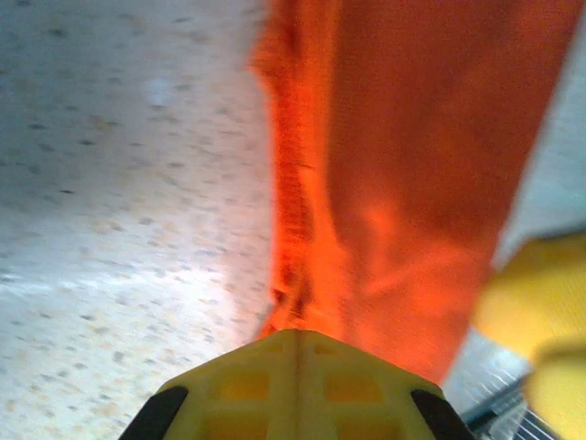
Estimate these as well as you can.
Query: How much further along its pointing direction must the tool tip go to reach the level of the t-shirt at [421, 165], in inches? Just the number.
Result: 3.8
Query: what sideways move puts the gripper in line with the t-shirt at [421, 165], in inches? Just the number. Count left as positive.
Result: -2.3
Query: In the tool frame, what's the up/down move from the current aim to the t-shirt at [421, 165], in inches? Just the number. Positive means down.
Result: -0.7
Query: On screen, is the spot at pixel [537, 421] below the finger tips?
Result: yes
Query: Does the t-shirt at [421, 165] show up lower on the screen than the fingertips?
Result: no
